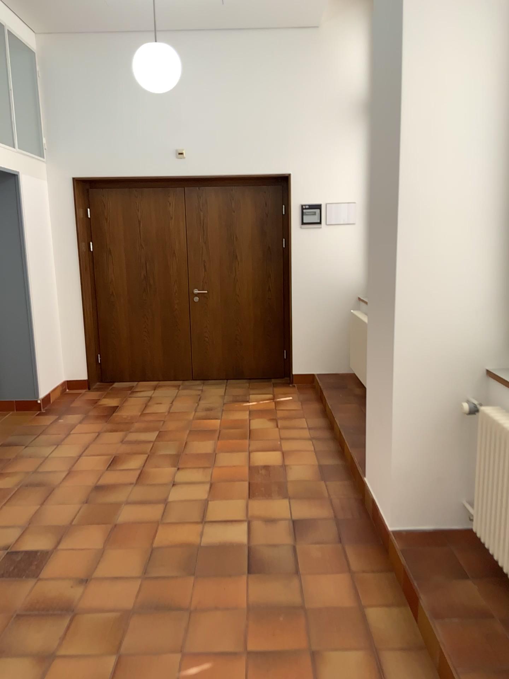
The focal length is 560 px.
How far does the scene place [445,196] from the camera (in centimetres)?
258

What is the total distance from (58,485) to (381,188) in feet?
8.72

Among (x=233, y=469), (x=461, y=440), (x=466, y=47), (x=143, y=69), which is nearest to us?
(x=466, y=47)

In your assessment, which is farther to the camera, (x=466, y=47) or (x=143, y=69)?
(x=143, y=69)

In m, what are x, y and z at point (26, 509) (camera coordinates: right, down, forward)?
(-1.33, 1.04, 3.30)

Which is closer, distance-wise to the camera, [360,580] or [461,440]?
[360,580]

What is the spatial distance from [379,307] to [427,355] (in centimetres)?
36

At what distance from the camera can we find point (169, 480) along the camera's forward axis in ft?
12.1

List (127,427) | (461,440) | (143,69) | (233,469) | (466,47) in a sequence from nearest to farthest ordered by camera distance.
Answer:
(466,47) → (461,440) → (233,469) → (143,69) → (127,427)

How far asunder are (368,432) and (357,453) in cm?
106

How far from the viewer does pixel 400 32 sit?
2.47m

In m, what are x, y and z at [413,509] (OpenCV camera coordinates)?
(0.81, 0.90, 2.85)

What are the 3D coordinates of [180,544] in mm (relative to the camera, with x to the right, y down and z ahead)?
(-379, 1098, 2924)

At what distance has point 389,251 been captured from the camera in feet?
8.98

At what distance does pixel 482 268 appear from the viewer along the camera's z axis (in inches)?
104

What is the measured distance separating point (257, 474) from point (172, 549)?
985 mm

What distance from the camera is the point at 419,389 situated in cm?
275

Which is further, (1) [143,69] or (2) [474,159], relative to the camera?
(1) [143,69]

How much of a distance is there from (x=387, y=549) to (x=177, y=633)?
3.64 feet

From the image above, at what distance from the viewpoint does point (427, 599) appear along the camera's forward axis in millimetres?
2281

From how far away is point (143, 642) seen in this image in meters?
2.23

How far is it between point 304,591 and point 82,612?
970 mm

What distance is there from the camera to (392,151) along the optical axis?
102 inches
